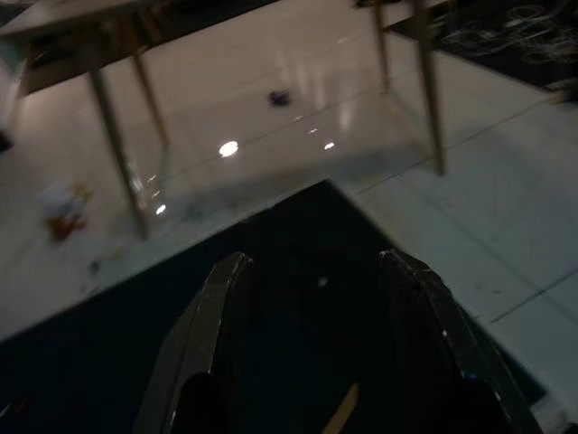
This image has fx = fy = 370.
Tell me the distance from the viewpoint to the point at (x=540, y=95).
134.7 centimetres
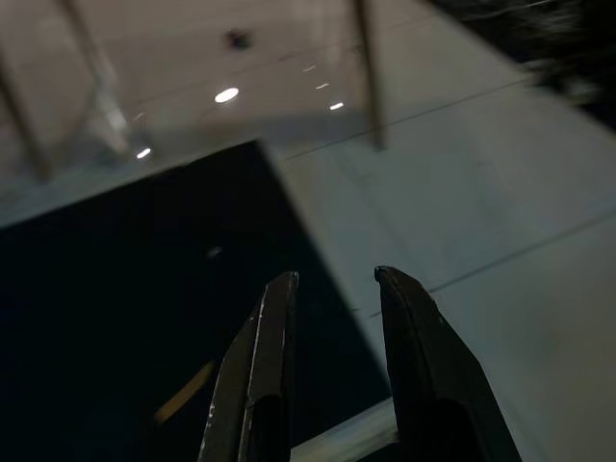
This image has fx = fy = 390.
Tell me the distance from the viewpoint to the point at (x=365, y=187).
103.5 centimetres
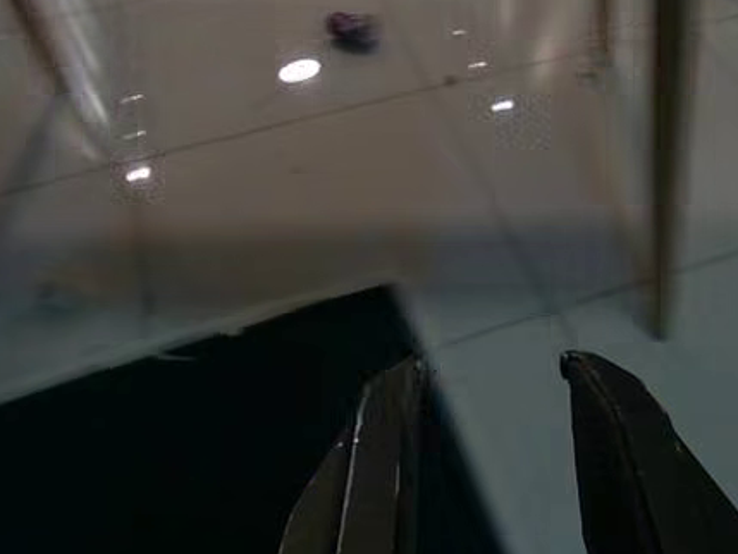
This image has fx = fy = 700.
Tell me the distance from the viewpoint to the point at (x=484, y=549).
75.0 centimetres
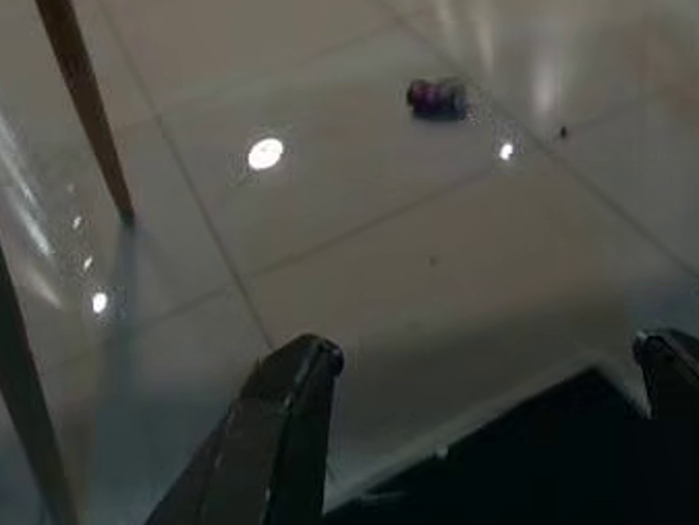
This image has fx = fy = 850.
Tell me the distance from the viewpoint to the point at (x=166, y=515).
7.9 centimetres
